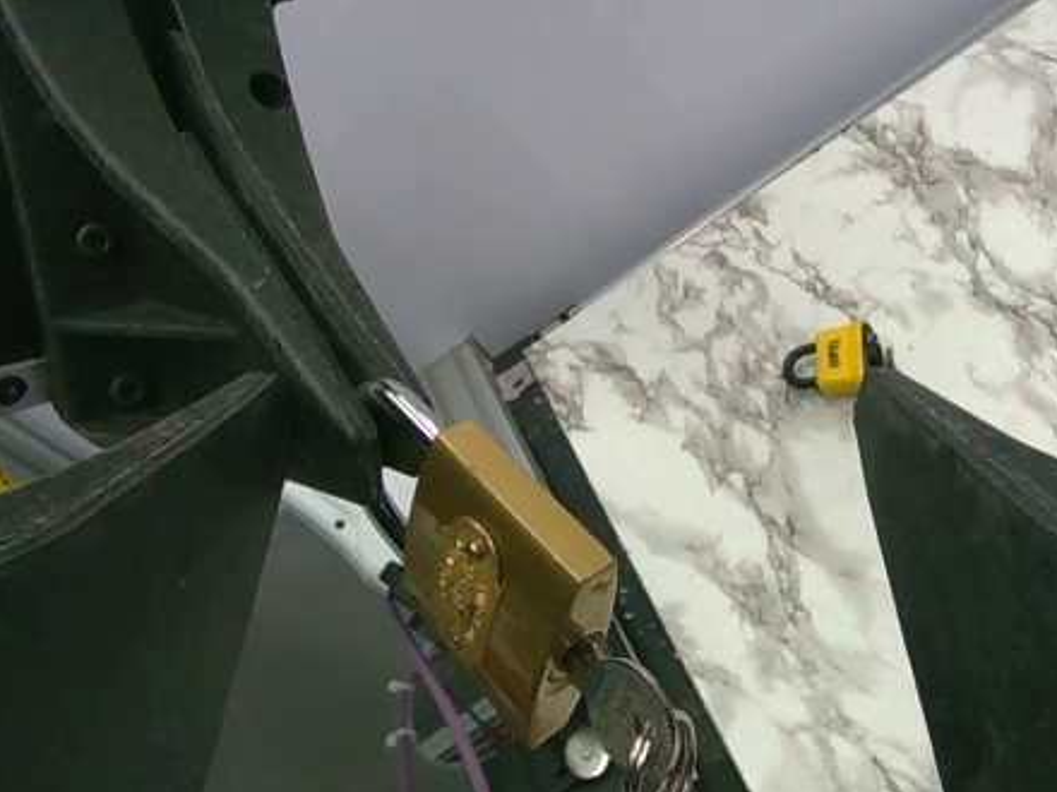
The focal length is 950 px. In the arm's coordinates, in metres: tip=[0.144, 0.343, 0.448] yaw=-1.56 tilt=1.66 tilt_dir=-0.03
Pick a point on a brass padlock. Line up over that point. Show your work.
Brass padlock: pixel (508, 577)
Where the gripper would land: below the image
Gap right in the image ≈ -0.006 m
Gap up in the image ≈ -0.032 m, ignoring height (the point only appears above the landing spot because of the viewpoint)
Image right, in the arm's axes = (cos(yaw), sin(yaw)) = (cos(-1.56), sin(-1.56)) = (0.011, -1.000)
Image up, in the arm's axes = (-sin(yaw), cos(yaw)) = (1.000, 0.011)
Move = gap right · image right + gap up · image up = -0.006 · (0.011, -1.000) + (-0.032) · (1.000, 0.011) = (-0.032, 0.006) m
Target = tip + move = (0.144, 0.343) + (-0.032, 0.006) = (0.112, 0.349) m
Length of the move = √((-0.032)² + 0.006²) = 0.033 m
Lined up before moving (within 0.02 m)? 0.033 ≥ 0.02, so no
